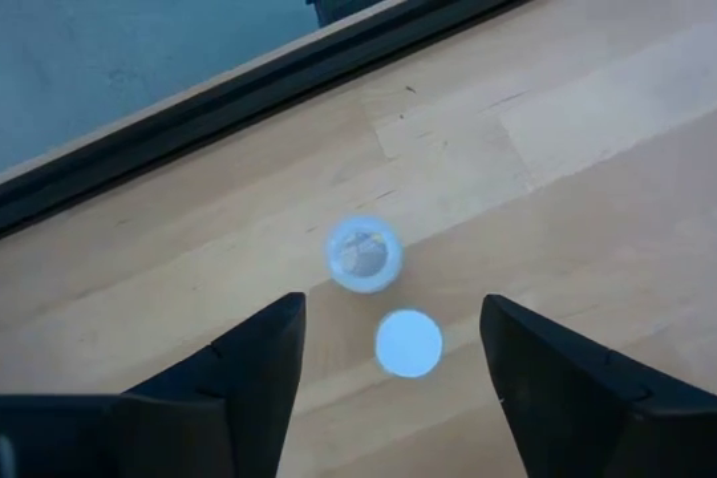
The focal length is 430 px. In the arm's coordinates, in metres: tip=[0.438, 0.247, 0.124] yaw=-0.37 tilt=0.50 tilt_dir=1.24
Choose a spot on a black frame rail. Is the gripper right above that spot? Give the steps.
Black frame rail: at (193, 126)
Going straight down, the gripper lands at: (385, 314)
Gap right in the picture ≈ -0.102 m
Gap up in the picture ≈ 0.101 m
Picture right, in the arm's axes = (cos(yaw), sin(yaw)) = (cos(-0.37), sin(-0.37)) = (0.932, -0.362)
Picture up, in the arm's axes = (-sin(yaw), cos(yaw)) = (0.362, 0.932)
Move = gap right × picture right + gap up × picture up = -0.102 × (0.932, -0.362) + 0.101 × (0.362, 0.932) = (-0.059, 0.131) m
Target = tip + move = (0.438, 0.247) + (-0.059, 0.131) = (0.379, 0.378) m
Length of the move = √((-0.059)² + 0.131²) = 0.144 m
Lined up (within 0.02 m)? 0.144 ≥ 0.02, so no
